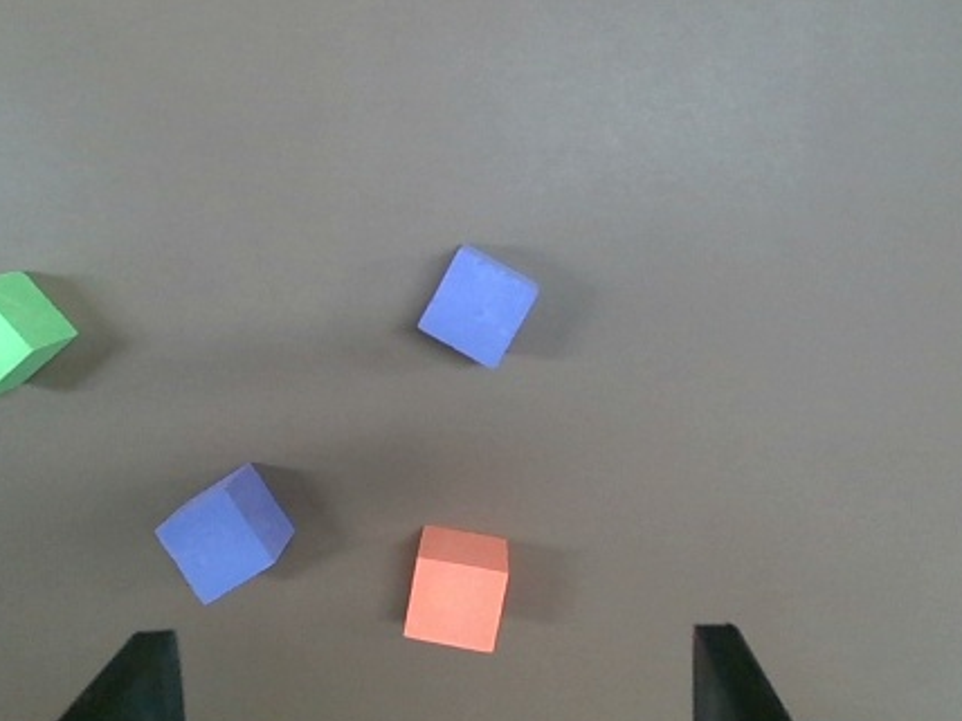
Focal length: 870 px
quick one: does the purple block at column 230, row 533 move right or left to get to the orange block at column 459, row 578?
Answer: Right.
The purple block at column 230, row 533 narrower than 33 millimetres? Reply YES or NO.
Answer: NO.
Is the orange block at column 459, row 578 wider than 40 millimetres across? Reply YES or NO.
Answer: YES.
